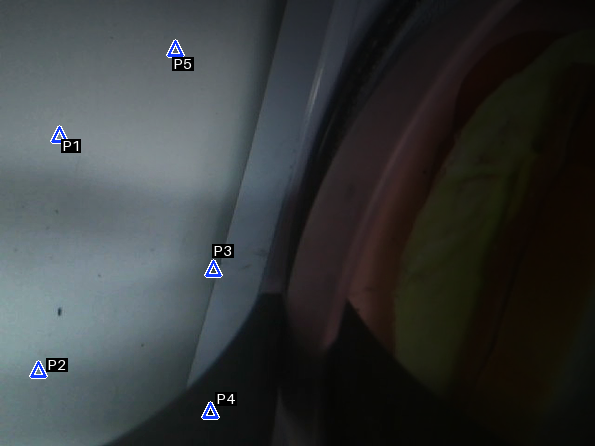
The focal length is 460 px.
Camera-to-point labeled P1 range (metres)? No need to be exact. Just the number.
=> 0.15
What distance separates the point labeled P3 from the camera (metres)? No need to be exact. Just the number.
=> 0.19
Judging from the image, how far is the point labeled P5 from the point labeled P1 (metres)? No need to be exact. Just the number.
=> 0.05
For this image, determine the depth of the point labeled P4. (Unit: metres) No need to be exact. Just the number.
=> 0.07
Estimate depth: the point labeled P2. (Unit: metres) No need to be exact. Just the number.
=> 0.16
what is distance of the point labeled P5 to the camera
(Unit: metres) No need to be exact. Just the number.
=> 0.17
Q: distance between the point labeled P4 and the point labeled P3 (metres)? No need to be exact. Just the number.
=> 0.13
